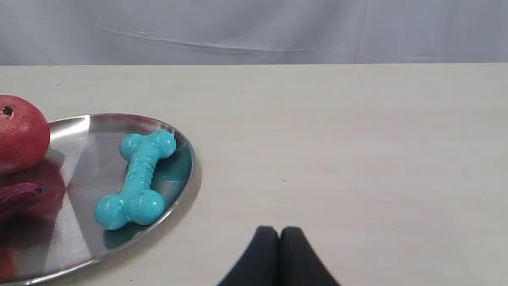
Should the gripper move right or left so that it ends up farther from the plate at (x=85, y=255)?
right
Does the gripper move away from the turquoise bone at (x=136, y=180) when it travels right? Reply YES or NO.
YES.
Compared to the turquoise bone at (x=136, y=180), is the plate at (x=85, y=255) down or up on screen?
down
